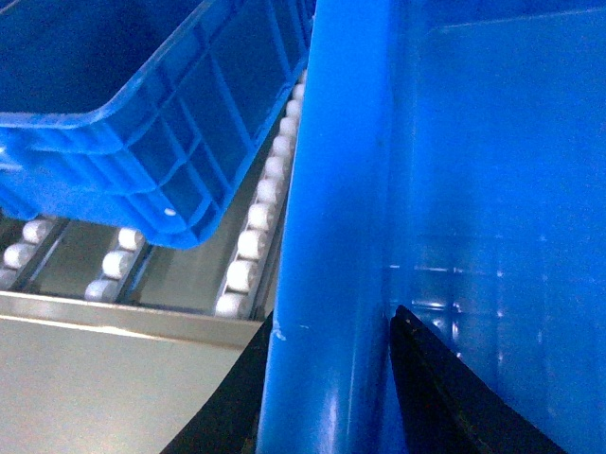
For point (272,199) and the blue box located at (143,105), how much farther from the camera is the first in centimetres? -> ~14 cm
